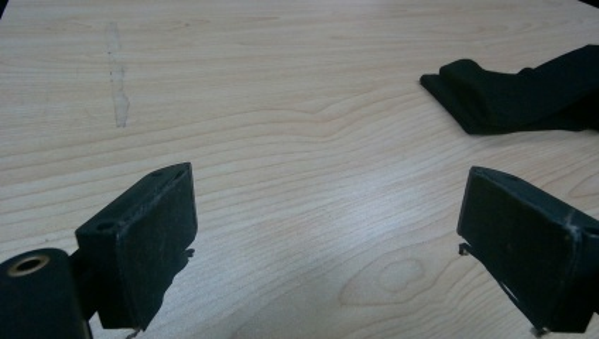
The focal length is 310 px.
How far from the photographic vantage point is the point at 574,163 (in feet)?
0.691

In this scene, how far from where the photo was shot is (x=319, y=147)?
19.0cm

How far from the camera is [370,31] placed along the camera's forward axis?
12.87 inches

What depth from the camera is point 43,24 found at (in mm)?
254

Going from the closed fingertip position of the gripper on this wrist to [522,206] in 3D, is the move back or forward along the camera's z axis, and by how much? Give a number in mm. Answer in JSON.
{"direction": "back", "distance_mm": 41}

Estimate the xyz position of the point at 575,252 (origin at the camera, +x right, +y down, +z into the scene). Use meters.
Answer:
(0.054, 0.016, 0.060)

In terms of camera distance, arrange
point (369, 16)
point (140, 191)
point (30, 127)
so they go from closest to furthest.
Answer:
point (140, 191), point (30, 127), point (369, 16)

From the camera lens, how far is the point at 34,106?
0.608 feet

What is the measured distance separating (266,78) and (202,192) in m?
0.119

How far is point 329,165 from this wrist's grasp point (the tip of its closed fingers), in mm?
67

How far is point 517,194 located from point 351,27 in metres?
0.296

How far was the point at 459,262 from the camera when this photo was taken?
0.146 meters

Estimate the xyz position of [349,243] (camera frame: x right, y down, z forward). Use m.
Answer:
(0.024, 0.035, 0.146)

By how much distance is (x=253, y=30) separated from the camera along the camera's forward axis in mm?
294

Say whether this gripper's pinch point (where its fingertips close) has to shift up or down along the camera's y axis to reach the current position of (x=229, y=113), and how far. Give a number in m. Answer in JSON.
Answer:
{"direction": "up", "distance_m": 0.045}

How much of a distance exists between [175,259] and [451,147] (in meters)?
0.187

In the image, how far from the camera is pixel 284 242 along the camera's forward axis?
142 millimetres

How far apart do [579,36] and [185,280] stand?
54.9 cm

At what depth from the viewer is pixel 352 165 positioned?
182mm

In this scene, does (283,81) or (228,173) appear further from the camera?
(283,81)

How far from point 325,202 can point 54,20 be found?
0.937 feet

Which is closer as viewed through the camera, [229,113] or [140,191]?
[140,191]

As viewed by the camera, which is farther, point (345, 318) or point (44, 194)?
point (44, 194)

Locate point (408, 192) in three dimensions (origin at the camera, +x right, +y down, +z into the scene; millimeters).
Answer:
(62, 13, 173)

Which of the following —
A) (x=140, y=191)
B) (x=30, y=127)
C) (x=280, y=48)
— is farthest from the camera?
(x=280, y=48)

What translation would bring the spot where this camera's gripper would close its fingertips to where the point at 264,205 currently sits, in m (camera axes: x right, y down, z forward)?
(-0.027, 0.011, 0.041)

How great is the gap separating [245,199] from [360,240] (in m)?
0.061
